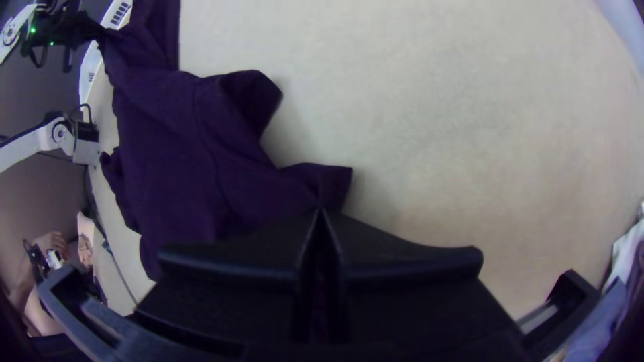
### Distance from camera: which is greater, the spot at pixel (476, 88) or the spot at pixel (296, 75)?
the spot at pixel (296, 75)

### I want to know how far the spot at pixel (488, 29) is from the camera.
121 mm

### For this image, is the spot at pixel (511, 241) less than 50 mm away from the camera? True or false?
false

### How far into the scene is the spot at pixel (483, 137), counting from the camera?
119 mm

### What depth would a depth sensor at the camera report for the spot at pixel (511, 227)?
106 mm

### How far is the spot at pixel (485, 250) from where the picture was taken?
110 mm

